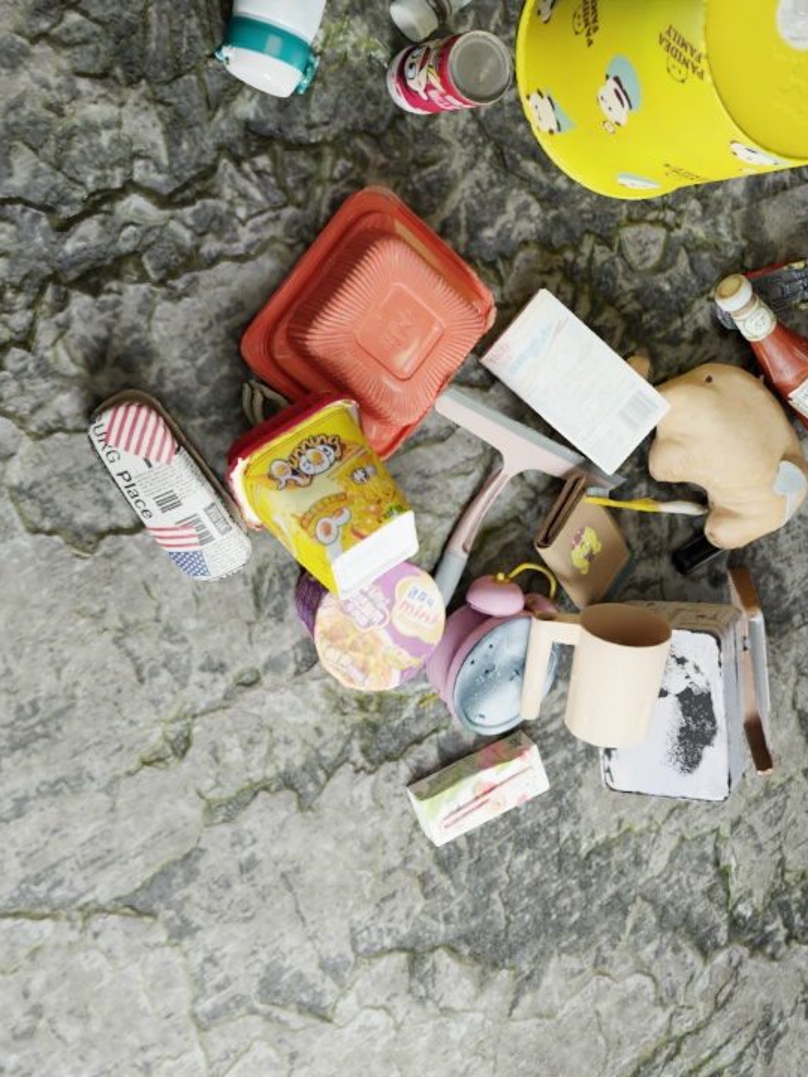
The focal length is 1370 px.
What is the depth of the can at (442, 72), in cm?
106.9
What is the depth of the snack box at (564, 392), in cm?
121.0
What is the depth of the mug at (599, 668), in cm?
121.1
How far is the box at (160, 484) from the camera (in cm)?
106.1
